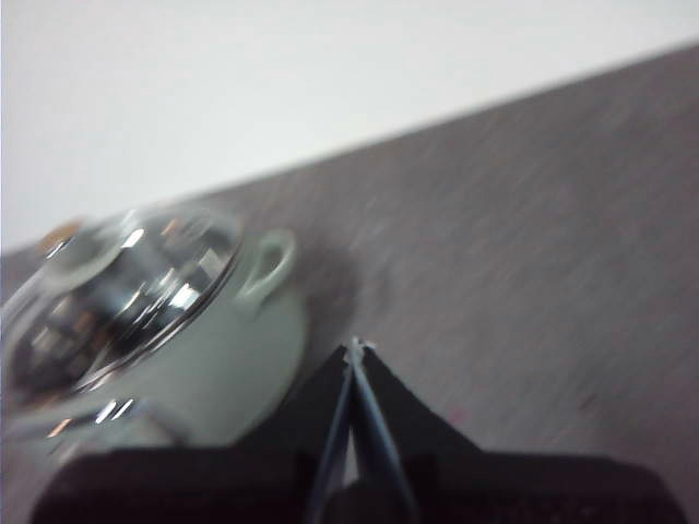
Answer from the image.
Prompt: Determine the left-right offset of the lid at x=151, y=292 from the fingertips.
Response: 0.200 m to the left.

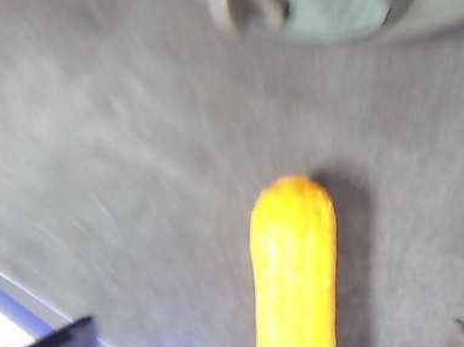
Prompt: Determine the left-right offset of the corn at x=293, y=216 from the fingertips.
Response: 0.006 m to the right.

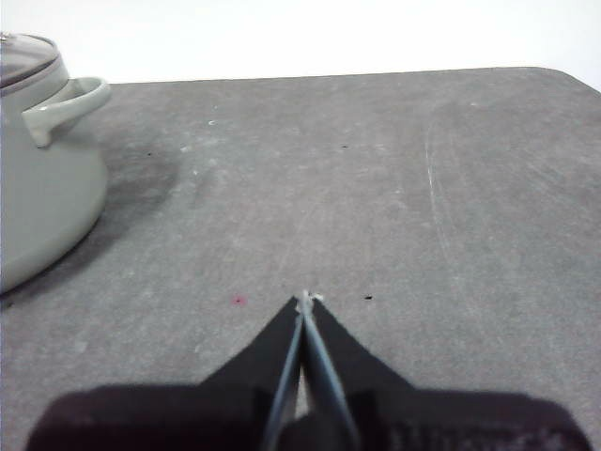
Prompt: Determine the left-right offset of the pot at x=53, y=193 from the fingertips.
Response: 0.176 m to the left.

